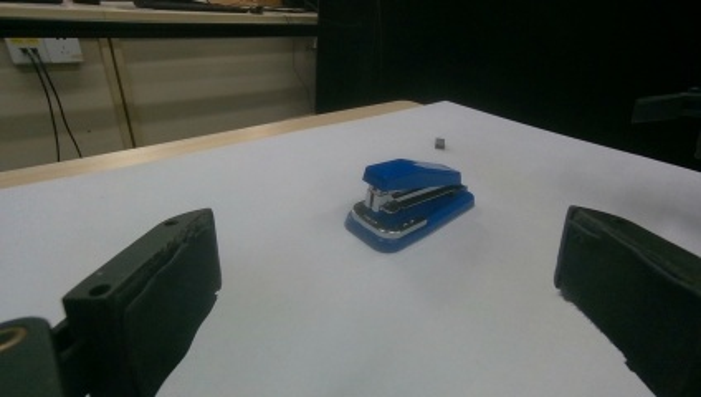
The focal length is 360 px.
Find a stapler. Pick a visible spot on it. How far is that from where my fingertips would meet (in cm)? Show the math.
Where the fingertips would meet: pixel (381, 222), depth ≈ 11.4 cm
Stapler: pixel (417, 197), depth ≈ 31.0 cm
Ahead = object depth − fingertip depth = 31.0 − 11.4 = 19.6 cm
Right of the fingertips ≈ 4.8 cm
Down from the fingertips ≈ -0.8 cm
Total distance = √(ahead² + right² + down²) = √(19.6² + 4.8² + (-0.8)²) = 20.2 cm
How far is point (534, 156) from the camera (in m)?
0.49
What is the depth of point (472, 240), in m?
0.31
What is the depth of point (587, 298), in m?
0.08
